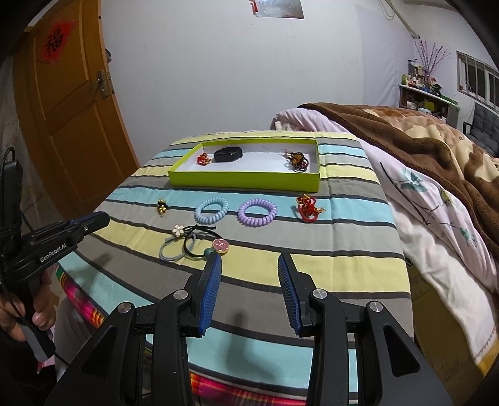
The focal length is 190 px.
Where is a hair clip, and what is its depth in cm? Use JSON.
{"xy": [307, 209], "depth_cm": 24.8}
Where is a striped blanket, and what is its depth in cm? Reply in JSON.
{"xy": [250, 354], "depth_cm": 13.1}
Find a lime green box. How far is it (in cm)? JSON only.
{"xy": [262, 166], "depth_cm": 37.2}
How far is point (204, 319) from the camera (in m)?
0.069
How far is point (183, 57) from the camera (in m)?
0.965
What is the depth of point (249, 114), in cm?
135.6
